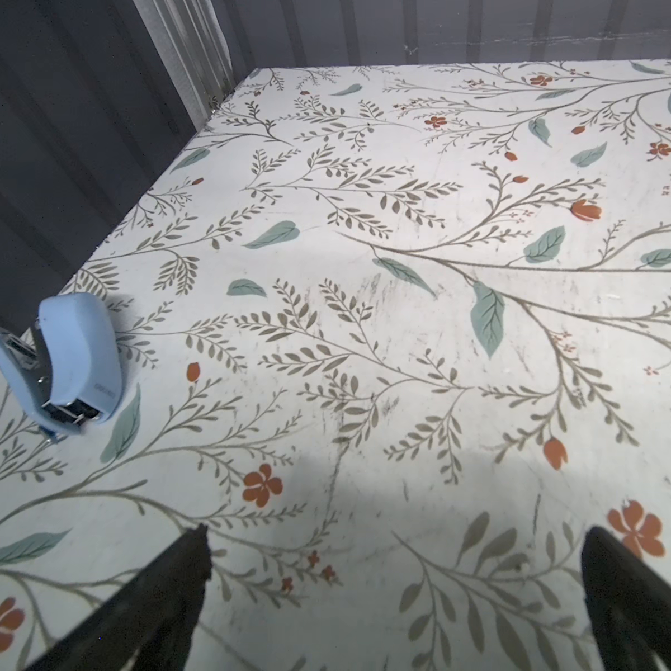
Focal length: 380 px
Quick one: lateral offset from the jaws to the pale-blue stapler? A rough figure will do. The TCP must translate sideways to align with the pale-blue stapler, by 13 cm to the left.
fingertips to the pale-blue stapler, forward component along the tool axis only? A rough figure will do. Along the gripper's pointing direction, the pale-blue stapler lies ahead of the fingertips by 6 cm.
